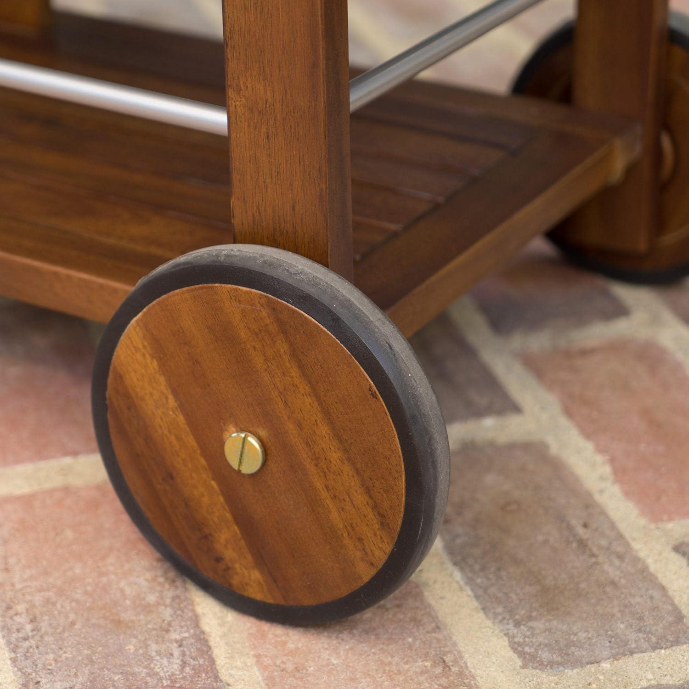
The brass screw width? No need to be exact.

Around 2 centimeters.

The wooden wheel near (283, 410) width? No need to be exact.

Around 21 centimeters.

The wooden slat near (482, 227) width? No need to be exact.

Around 5 centimeters.

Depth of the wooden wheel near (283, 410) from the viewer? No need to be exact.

Around 86 centimeters.

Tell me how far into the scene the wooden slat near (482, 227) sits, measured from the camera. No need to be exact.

Around 102 centimeters.

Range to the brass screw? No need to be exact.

Around 87 centimeters.

